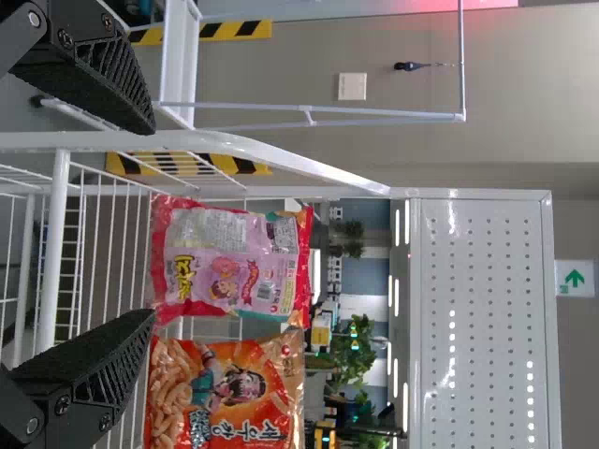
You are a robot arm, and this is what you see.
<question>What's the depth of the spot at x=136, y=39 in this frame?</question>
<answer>approx. 1.75 meters</answer>
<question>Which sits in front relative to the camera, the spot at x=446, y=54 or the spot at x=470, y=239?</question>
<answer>the spot at x=470, y=239</answer>
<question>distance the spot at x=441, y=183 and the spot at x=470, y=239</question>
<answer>approx. 1.30 meters</answer>
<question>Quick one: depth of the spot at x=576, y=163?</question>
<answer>approx. 1.42 meters</answer>
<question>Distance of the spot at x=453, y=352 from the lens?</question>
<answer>approx. 0.50 meters</answer>
